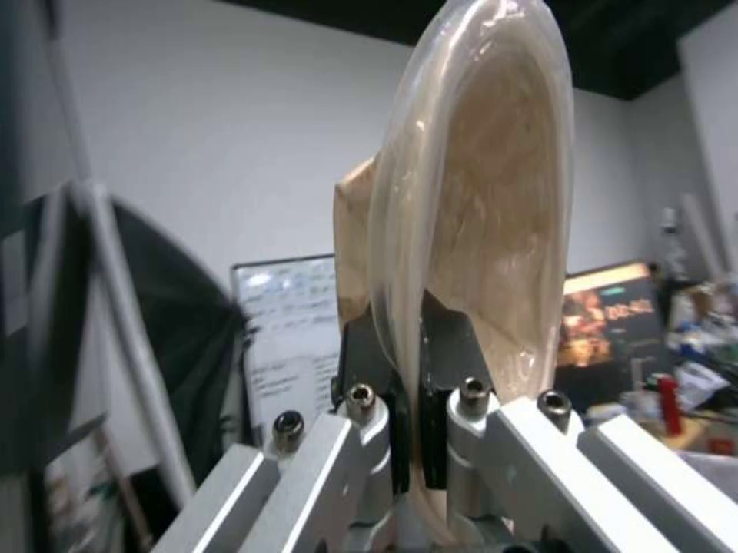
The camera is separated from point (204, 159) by 2.31 meters.
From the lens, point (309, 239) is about 2.58 meters away.
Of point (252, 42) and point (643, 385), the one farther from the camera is point (252, 42).
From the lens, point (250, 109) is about 2.47 meters away.
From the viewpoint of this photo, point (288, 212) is 2.53 meters away.
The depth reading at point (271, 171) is 2.50 meters.
